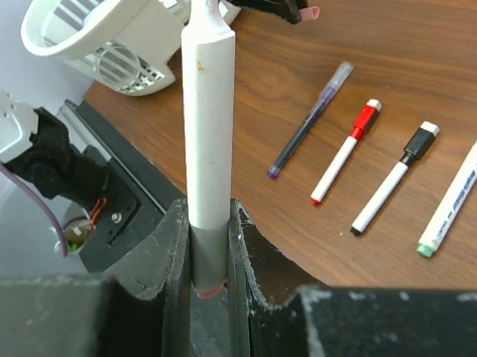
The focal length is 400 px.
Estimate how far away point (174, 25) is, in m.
0.511
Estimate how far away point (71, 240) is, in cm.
57.5
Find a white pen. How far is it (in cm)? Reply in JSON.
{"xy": [207, 36], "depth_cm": 8.5}
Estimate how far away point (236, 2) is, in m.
0.401
